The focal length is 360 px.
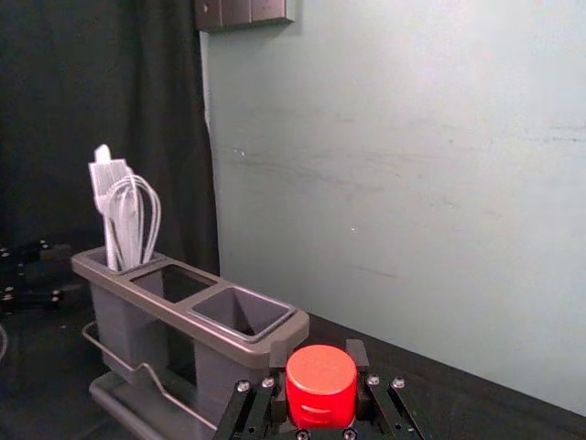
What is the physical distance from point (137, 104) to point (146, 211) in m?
0.27

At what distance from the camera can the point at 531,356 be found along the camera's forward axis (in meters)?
0.67

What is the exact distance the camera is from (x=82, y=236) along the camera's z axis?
849 millimetres

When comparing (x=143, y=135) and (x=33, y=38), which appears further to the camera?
(x=143, y=135)

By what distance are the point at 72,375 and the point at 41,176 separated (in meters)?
0.55

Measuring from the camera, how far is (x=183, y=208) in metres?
1.00

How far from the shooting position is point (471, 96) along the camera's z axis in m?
0.62

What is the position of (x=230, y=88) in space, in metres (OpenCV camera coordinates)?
(-0.156, -0.332, 0.903)

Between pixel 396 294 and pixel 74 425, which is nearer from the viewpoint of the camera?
pixel 74 425

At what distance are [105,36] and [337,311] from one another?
2.688 feet

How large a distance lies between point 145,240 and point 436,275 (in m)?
0.74

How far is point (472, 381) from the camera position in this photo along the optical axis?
16.68 inches

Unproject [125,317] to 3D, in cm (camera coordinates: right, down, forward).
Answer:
(-15.0, 8.7, 32.3)

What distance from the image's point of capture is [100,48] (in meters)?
0.78

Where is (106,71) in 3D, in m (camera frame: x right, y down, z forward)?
(-0.415, -0.335, 0.799)

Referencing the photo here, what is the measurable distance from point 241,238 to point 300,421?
2.949ft

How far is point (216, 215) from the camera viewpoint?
3.400 feet

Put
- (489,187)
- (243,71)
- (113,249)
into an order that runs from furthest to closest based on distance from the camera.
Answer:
(243,71)
(489,187)
(113,249)

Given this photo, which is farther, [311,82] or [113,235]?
[311,82]

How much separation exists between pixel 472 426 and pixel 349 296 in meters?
0.50

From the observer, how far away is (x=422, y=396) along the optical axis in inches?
15.76

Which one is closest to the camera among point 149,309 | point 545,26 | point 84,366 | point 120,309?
point 149,309

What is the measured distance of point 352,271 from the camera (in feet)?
2.75
